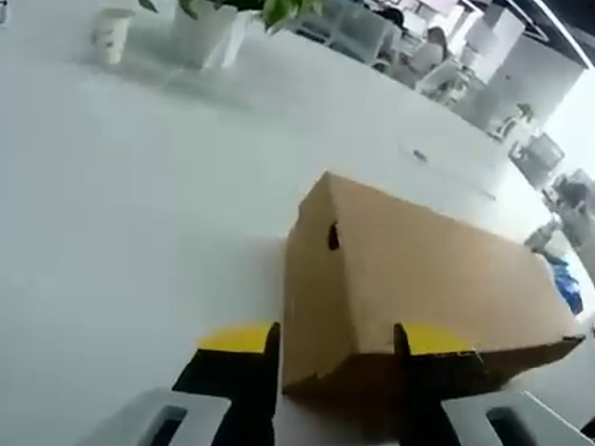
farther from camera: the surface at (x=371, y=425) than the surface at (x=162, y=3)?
no

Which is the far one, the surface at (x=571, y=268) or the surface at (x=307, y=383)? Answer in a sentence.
It's the surface at (x=571, y=268).

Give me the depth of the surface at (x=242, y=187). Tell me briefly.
Approximately 0.329 meters.

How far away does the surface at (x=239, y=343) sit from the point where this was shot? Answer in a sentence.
It's roughly 0.100 meters from the lens.

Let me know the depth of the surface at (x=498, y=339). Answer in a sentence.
It's about 0.169 meters away.

